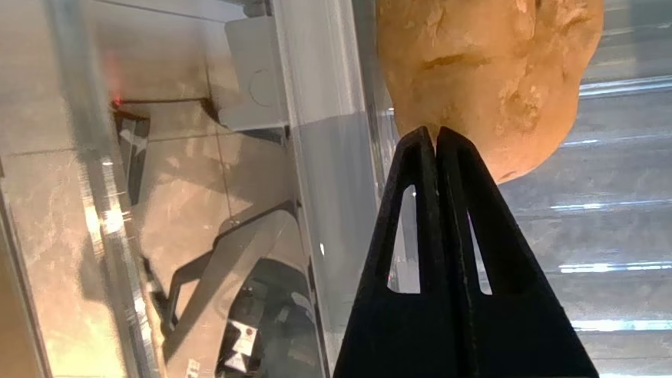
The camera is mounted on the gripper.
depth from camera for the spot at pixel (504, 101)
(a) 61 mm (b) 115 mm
(b)
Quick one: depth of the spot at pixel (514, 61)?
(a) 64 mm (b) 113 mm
(b)
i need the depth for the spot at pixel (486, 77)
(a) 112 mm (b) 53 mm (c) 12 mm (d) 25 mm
(a)
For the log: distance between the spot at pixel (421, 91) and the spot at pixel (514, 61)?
24 mm.
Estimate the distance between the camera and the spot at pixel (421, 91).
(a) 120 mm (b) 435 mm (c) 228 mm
(a)
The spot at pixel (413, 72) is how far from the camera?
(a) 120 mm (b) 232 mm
(a)
